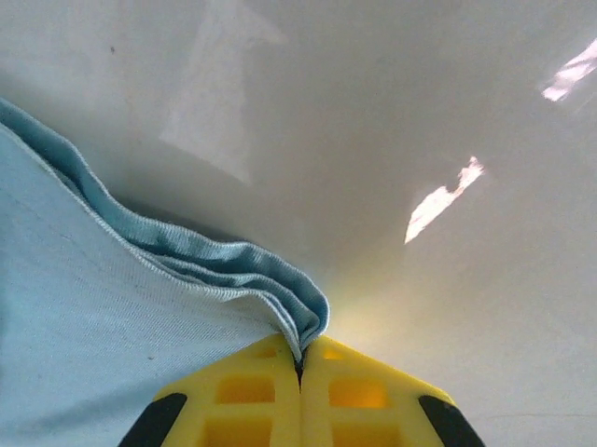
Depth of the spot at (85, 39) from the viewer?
5.9 cm

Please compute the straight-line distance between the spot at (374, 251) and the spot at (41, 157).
7.0 cm

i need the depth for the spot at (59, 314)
9.8 cm

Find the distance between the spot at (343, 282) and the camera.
8.5 cm

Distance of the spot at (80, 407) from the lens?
12.8 cm

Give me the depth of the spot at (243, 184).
7.3 cm

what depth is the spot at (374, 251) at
7.9 cm

